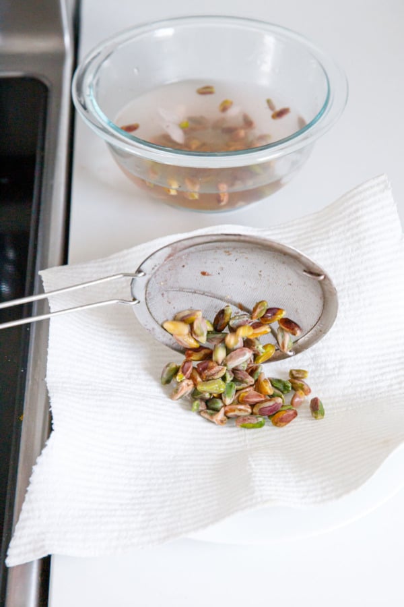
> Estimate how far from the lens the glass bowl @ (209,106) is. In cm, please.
74.4 centimetres
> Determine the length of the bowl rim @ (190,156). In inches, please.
7.5 inches
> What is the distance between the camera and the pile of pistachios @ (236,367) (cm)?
60.8 centimetres
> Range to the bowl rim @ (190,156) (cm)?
63.6 centimetres
